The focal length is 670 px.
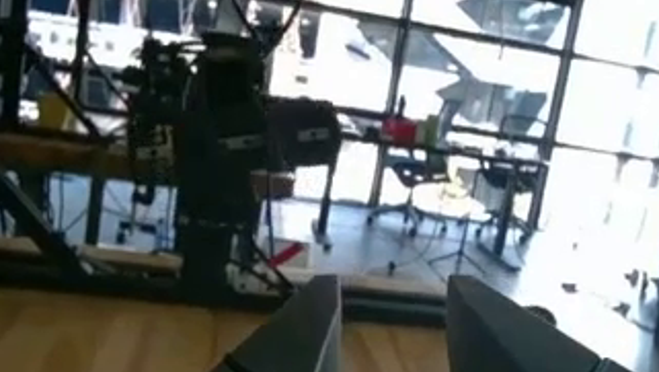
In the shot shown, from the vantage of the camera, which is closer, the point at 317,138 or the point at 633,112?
the point at 317,138

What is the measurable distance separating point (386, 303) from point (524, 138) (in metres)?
4.315

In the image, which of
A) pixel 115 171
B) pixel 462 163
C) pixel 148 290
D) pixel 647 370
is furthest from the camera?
pixel 462 163

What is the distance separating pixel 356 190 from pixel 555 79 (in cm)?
169.3

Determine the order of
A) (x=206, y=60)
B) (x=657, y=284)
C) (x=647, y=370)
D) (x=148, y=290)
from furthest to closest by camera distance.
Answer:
(x=657, y=284), (x=647, y=370), (x=148, y=290), (x=206, y=60)

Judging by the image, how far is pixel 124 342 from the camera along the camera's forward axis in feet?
2.044

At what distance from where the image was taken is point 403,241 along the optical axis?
4.741 metres

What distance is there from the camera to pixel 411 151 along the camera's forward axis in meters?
4.623

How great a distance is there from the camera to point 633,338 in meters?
3.458

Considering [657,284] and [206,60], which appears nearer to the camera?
[206,60]

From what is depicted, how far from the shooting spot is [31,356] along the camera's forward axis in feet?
1.862

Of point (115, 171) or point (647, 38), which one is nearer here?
point (115, 171)

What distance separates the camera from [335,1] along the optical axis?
478.7cm

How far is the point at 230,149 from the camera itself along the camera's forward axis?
1.923ft

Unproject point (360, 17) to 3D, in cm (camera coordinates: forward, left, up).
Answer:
(480.6, -22.4, 120.7)

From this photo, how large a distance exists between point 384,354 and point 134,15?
14.344 ft

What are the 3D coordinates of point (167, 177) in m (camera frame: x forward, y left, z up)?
(0.579, 0.139, 0.007)

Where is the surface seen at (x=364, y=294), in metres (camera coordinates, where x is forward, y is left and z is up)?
(0.820, -0.043, -0.133)

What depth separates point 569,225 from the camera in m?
5.075

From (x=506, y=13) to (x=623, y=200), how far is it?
1.652 meters

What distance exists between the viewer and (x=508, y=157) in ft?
15.699

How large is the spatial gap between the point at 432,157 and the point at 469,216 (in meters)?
0.527

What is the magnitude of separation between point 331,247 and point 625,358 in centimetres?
183.8
